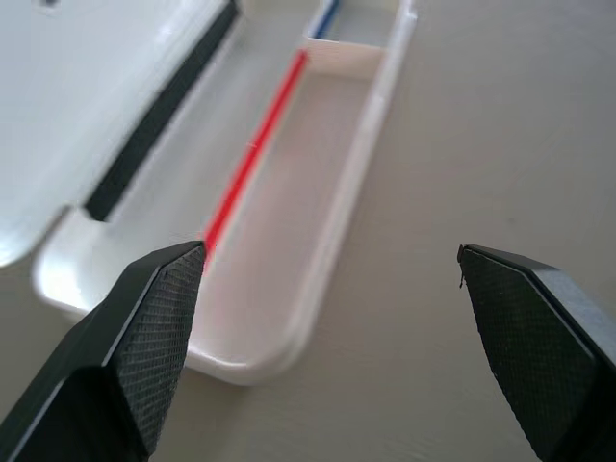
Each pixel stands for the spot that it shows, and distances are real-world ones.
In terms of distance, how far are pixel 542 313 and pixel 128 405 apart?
73 millimetres

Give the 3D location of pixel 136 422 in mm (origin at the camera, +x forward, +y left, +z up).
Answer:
(62, 28, -32)

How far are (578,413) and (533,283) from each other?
2.3 centimetres

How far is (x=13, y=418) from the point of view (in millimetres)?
54

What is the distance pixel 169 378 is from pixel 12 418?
2.7 cm

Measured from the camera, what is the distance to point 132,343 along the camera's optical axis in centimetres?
6.1

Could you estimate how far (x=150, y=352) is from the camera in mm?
67

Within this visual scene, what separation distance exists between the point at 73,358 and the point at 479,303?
0.289 ft

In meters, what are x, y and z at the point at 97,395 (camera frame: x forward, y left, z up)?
(0.057, 0.032, -0.025)

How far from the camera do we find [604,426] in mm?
59

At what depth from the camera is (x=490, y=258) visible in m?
0.090

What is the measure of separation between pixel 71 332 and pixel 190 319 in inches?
1.21

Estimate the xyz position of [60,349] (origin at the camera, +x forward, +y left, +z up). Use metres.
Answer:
(0.060, 0.040, -0.019)

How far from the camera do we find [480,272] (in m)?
0.094

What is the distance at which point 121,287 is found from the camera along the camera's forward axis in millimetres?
72

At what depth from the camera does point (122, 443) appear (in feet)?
0.210

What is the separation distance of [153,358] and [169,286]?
15mm

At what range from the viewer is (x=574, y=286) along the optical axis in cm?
7.2
